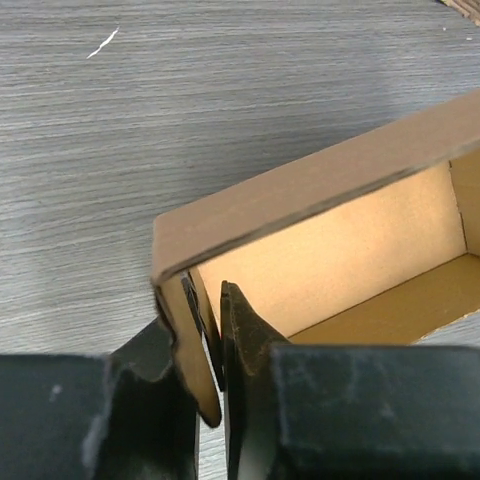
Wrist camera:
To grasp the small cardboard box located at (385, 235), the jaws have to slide right.
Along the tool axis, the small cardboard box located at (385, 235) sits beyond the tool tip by 7 centimetres.
